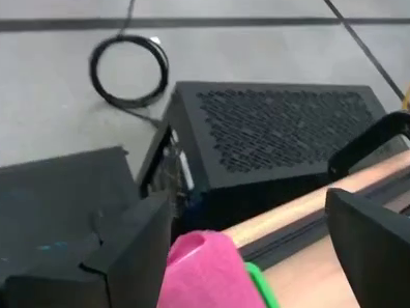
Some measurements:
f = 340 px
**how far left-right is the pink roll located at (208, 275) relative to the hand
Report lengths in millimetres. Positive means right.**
-15

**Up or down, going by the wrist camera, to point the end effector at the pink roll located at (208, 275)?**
down

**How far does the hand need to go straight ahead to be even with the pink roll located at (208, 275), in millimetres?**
36

